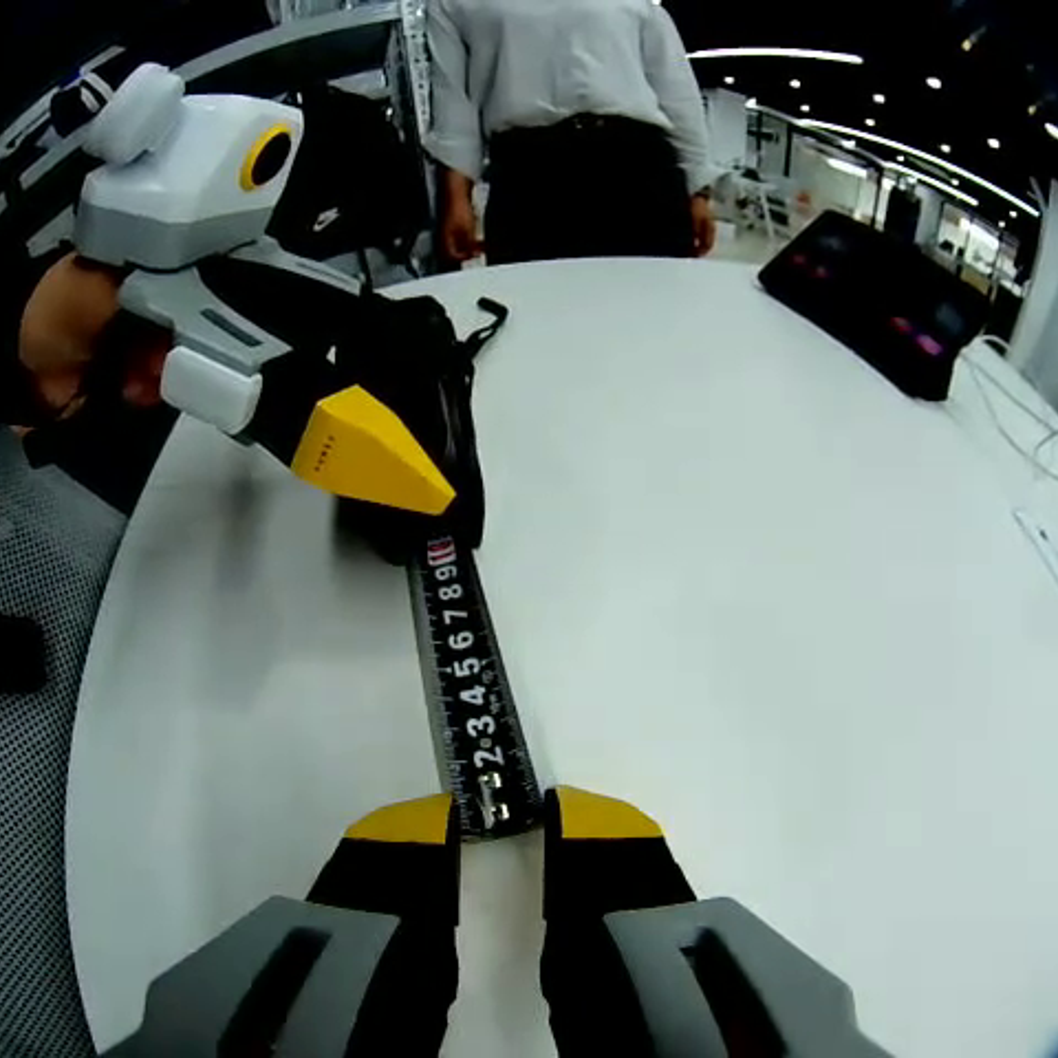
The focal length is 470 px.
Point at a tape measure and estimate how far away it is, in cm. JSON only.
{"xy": [481, 748], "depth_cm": 11.2}
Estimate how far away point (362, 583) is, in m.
0.19
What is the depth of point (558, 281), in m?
0.40
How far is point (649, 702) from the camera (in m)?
0.15
